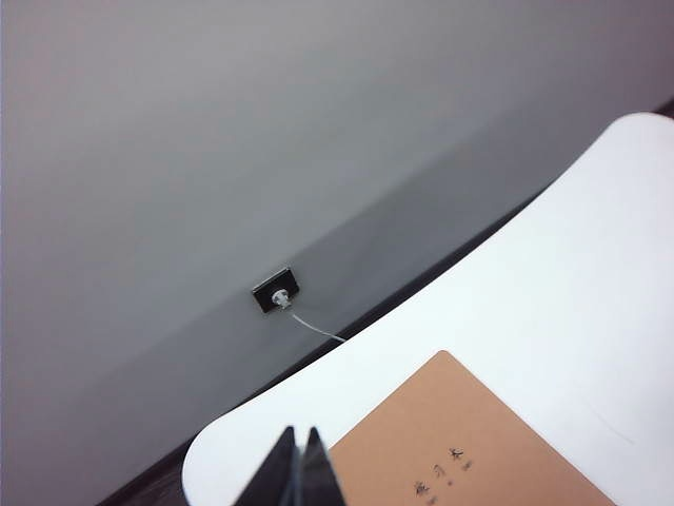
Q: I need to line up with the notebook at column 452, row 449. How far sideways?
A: right by 10.3 cm
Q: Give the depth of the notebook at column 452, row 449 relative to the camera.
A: 43.4 cm
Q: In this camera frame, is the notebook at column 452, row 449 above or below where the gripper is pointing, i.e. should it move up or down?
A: down
